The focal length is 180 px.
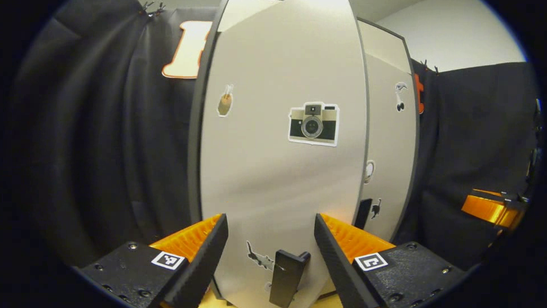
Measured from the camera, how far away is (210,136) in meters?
0.275

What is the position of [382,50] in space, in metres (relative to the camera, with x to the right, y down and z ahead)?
(0.280, -0.288, 0.326)

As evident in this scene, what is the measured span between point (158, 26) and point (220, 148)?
0.810 meters

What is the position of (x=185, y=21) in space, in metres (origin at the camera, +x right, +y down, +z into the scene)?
(-0.397, -0.641, 0.516)

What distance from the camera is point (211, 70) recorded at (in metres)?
0.283

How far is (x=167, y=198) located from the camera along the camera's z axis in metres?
0.670

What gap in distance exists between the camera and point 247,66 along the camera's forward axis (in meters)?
0.215

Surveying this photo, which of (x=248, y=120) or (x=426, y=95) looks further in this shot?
(x=426, y=95)

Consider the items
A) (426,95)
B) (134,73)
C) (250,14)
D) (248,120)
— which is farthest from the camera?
(426,95)

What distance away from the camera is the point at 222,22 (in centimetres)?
27.2

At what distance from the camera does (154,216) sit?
2.103 ft

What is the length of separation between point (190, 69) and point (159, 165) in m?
0.448

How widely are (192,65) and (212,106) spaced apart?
459 mm

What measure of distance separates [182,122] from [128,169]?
0.324 m

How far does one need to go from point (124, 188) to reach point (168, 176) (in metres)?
0.210

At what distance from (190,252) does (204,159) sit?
0.223 m

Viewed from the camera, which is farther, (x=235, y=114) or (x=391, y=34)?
(x=391, y=34)

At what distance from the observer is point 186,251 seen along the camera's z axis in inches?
3.34

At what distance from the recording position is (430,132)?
2.524 feet

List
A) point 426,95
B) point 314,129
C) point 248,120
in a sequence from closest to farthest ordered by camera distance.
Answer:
point 314,129 < point 248,120 < point 426,95

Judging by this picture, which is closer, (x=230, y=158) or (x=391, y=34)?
(x=230, y=158)

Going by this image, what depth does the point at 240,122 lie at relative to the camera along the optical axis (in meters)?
0.224

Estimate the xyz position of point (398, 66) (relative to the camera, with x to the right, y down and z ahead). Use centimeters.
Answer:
(33.0, -24.8, 33.6)
